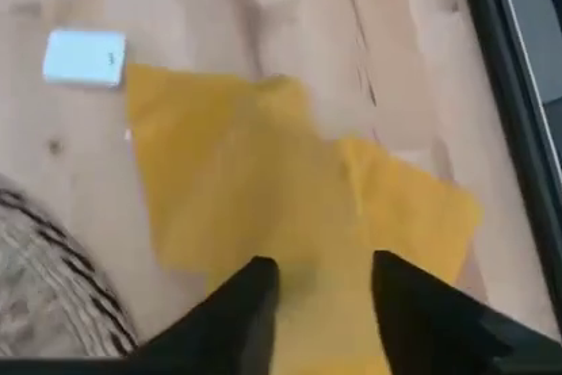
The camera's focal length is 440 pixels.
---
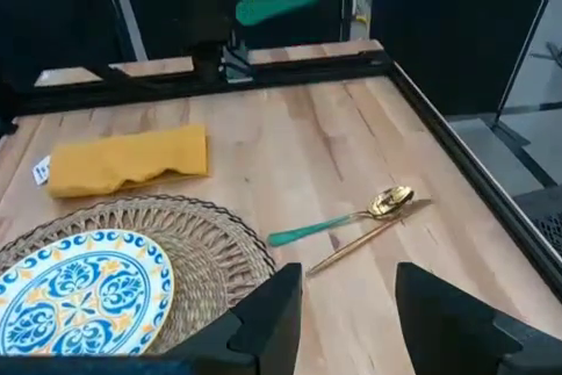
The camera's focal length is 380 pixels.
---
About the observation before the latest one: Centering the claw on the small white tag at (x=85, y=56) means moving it five inches left and one inch up.
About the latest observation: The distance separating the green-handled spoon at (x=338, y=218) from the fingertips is fifteen inches.
